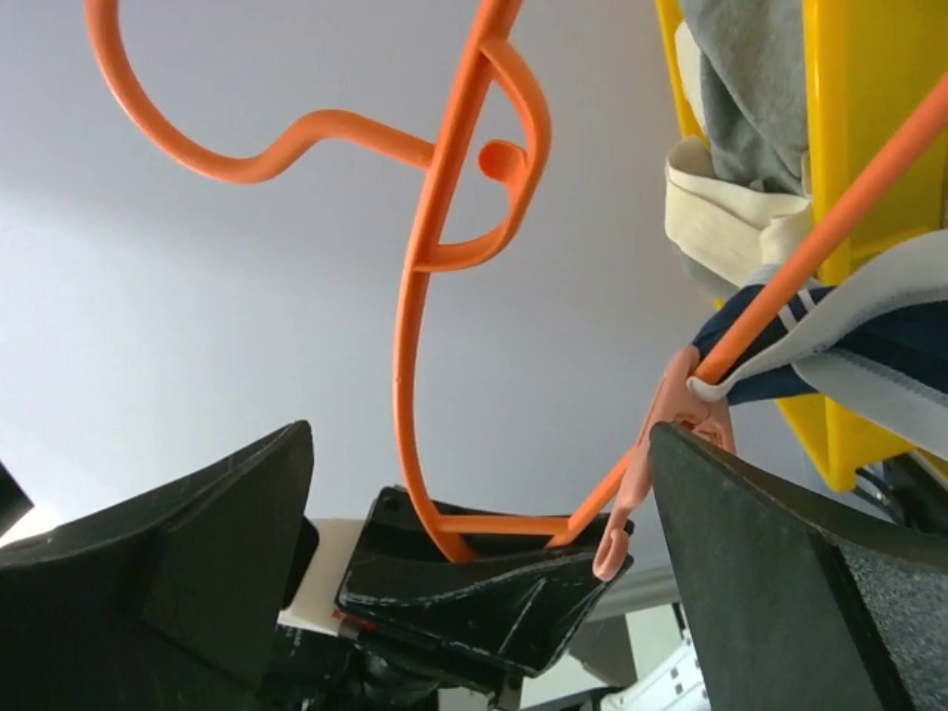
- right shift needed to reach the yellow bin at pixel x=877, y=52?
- yes
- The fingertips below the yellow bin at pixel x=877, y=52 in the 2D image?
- yes
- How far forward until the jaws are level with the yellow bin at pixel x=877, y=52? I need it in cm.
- 16 cm
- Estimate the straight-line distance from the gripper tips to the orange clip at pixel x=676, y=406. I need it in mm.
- 55 mm
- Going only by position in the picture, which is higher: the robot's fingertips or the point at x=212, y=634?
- the robot's fingertips
